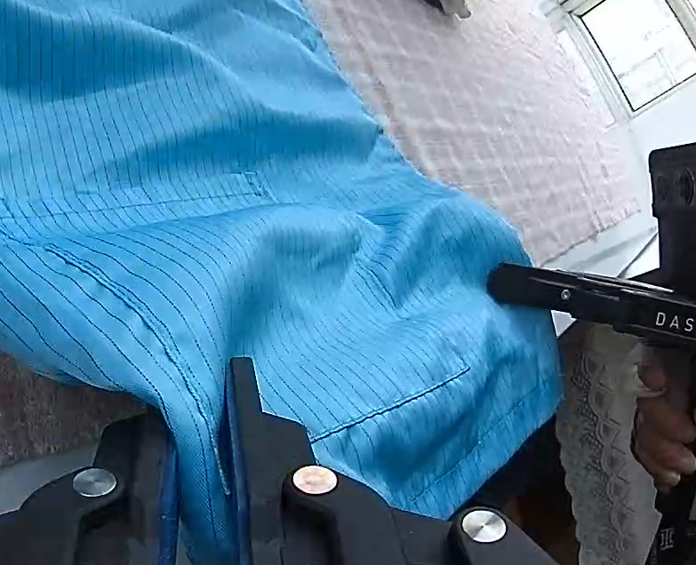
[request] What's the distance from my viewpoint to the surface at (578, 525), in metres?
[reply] The depth is 0.964 m.
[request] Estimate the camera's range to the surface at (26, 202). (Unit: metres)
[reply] I'd say 0.163 m.
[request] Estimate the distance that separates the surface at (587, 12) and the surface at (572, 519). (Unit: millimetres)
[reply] About 1274 mm.
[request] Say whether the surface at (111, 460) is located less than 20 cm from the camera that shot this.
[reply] yes
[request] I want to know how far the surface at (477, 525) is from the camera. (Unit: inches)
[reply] About 2.9 in.
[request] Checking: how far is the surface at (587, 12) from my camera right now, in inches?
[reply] Roughly 52.4 in.
